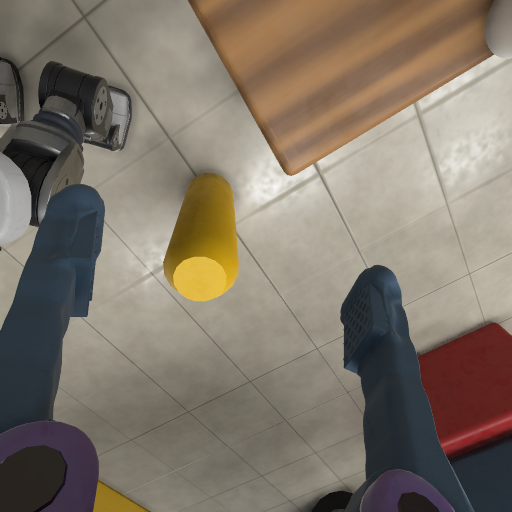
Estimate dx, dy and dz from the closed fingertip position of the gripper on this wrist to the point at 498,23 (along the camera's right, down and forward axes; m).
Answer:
(0.247, -0.230, 0.195)

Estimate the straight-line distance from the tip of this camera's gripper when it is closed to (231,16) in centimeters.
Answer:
30.1

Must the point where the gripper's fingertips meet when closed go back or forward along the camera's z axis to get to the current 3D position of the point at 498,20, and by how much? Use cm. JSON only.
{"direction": "forward", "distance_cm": 19.4}

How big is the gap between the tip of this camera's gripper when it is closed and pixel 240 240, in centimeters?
124.8

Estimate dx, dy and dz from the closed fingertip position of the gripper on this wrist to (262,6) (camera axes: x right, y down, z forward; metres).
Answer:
(0.014, -0.242, 0.188)

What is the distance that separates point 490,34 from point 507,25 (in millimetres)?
24

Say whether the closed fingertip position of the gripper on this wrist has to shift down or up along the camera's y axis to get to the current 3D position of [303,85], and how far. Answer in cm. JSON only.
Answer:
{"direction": "up", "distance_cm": 18.3}

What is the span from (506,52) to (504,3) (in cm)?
4.4

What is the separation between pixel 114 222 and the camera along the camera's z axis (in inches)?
51.14

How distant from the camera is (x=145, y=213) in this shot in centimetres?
129.2

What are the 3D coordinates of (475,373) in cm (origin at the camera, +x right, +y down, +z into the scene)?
(101.8, 54.5, 155.2)

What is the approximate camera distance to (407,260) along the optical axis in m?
1.495

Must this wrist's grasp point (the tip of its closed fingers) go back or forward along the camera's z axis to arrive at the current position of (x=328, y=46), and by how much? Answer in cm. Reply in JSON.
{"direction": "forward", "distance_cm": 20.9}

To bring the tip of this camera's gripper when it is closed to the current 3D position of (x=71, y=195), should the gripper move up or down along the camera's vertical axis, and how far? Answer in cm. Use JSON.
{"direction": "up", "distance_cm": 2.0}

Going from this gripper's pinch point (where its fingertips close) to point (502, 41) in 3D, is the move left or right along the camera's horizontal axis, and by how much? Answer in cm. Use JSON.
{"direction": "right", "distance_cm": 25.5}

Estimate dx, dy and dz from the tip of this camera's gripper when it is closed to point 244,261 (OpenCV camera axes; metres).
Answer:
(-0.041, 0.023, 1.293)

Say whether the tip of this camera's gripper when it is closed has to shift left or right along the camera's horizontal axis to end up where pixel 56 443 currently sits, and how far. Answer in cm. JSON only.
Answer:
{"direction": "left", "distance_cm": 2.2}

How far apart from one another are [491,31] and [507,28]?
2.2cm

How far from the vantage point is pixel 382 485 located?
0.062 meters

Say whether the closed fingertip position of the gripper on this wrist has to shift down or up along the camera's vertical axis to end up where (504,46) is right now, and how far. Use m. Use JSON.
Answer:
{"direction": "up", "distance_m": 0.212}
